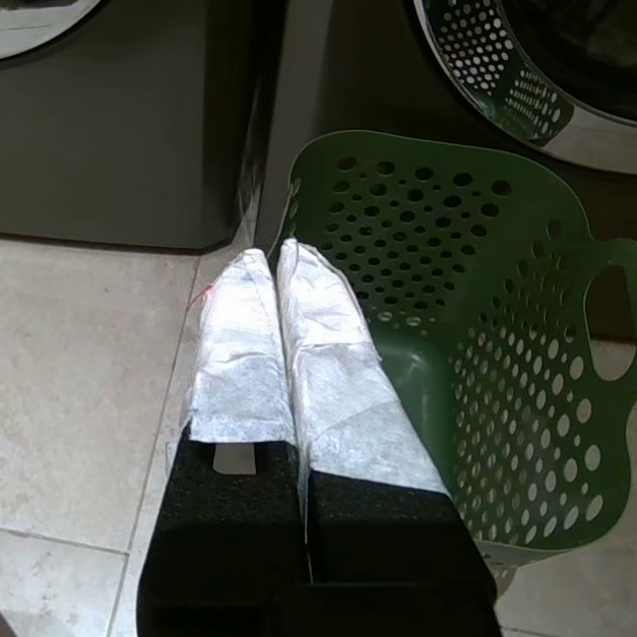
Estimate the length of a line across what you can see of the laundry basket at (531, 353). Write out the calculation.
True size ≈ 36.6 cm
Endpoints: (386, 134), (627, 497)
Size in the image = sqrt((627 - 386)^2 + (497 - 134)^2) = 436 px
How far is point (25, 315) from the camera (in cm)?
86.8
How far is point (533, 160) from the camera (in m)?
0.643
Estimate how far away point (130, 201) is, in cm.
84.0
